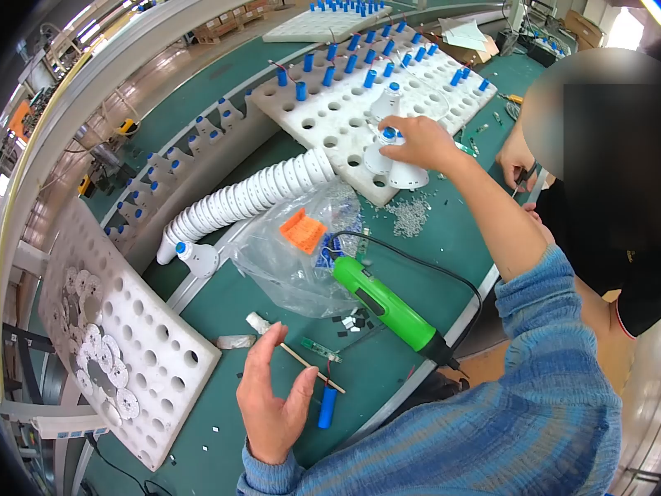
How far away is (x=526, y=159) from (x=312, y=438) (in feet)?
2.029

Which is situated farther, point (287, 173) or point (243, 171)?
point (243, 171)

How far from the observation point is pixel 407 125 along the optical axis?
30.8 centimetres

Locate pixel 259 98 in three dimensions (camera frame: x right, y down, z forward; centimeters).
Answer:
(-15.2, -30.9, 44.7)

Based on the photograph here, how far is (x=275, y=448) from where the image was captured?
19.1 centimetres

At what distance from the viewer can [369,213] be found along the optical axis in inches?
17.37

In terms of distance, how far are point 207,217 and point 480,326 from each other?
0.642 metres

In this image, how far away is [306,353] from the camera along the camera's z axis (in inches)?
14.42

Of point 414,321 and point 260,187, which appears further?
point 260,187

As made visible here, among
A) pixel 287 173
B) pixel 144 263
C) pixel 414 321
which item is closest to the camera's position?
pixel 414 321

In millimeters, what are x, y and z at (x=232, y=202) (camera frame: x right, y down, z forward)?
(-170, -79, 411)

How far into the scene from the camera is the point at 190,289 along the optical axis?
43.2cm

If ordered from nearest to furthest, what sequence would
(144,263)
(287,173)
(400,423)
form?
(400,423), (287,173), (144,263)

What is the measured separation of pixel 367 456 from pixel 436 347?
0.182 m

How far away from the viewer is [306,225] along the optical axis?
0.381 m

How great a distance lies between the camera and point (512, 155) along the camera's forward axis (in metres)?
0.366

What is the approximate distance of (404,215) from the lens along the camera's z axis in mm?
429

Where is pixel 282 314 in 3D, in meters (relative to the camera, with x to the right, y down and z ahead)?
(-0.078, 0.108, 0.399)

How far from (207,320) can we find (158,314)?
9.5 cm

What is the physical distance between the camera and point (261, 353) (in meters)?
0.210

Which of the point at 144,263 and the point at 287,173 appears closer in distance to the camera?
the point at 287,173

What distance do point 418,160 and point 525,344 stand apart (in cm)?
25.8

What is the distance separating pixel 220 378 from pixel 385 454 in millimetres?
304
